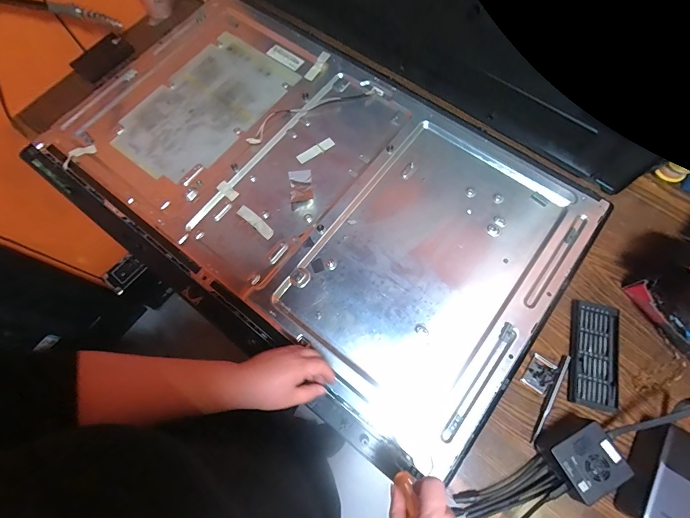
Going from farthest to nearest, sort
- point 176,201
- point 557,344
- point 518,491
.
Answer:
1. point 176,201
2. point 557,344
3. point 518,491

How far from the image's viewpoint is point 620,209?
0.600 metres

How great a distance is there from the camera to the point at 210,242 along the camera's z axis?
570 mm

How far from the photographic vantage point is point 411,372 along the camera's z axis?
0.507 m

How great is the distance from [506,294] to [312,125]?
443 millimetres

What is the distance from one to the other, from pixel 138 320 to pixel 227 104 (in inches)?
37.71

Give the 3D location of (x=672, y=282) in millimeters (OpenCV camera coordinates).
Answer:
(502, 36, 536)

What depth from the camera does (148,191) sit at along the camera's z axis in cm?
60.3

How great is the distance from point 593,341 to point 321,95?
0.605 m

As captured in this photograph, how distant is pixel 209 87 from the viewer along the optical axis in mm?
646

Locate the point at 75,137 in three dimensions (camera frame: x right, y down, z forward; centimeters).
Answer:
(-51.1, -23.0, 63.5)

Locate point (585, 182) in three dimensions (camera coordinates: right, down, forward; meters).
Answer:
(0.423, -0.135, 0.614)

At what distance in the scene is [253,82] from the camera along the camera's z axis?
25.51 inches

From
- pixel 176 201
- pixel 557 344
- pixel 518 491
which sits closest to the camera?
pixel 518 491

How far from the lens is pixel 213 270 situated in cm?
55.3

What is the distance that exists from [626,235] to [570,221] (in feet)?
0.356

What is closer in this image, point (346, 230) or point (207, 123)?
point (346, 230)

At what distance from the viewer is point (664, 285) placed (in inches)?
21.23

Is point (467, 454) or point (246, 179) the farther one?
point (246, 179)

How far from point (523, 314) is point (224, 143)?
58.2 cm

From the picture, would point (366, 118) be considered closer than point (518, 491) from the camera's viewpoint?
No

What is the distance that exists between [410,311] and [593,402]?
283mm

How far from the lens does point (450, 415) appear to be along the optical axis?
484 millimetres
